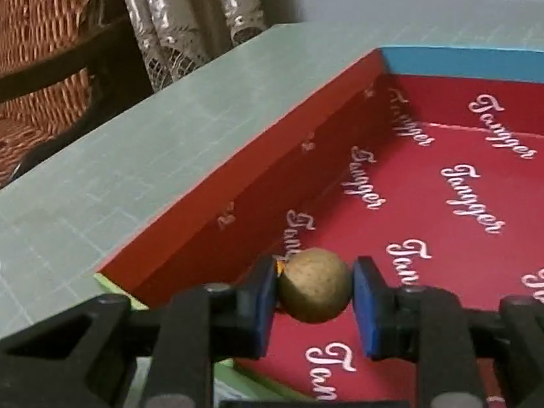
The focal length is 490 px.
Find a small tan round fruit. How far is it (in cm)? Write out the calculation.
Location: (314, 287)
Edge pixels: (314, 248), (314, 323)
Size in the image = 323 − 248 = 75 px
Real size ≈ 2.0 cm
Distance from the camera = focal length × real size / size in the image = 490 × 2.0 / 75 = 13.1 cm
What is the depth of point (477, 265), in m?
0.21
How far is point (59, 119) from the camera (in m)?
1.04
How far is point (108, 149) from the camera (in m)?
0.44
